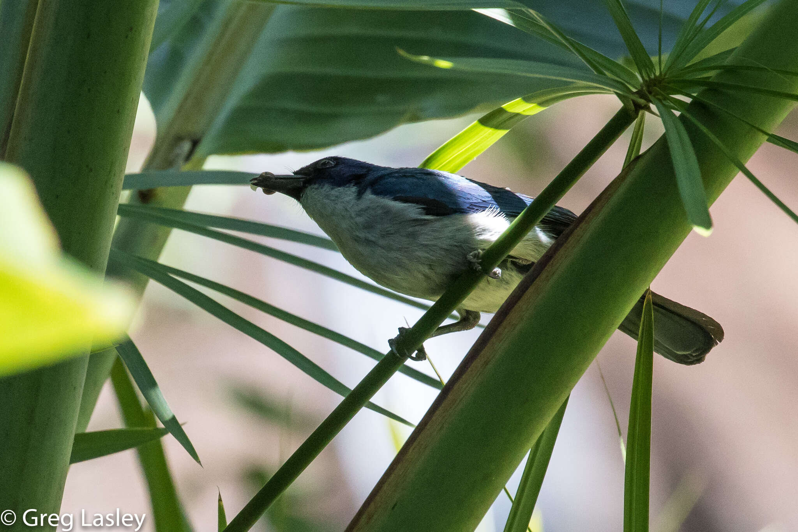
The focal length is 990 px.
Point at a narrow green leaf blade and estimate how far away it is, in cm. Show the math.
Pixel: (269, 253)
Opposite edges: (120, 205), (427, 305)
Apparent size = sqrt((427 - 120)**2 + (305 - 205)**2) = 323 px
Real size ~ 8.4 cm
Depth = focal length * real size / apparent size = 990 * 8.4 / 323 = 25.7 cm
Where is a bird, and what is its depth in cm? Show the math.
Pixel: (451, 242)
Opposite edges: (266, 172), (722, 338)
Apparent size = sqrt((722 - 266)**2 + (338 - 172)**2) = 485 px
Real size ~ 14.8 cm
Depth = focal length * real size / apparent size = 990 * 14.8 / 485 = 30.2 cm
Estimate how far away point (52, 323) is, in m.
0.117
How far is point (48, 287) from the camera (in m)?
0.116
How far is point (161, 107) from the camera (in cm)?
34.8
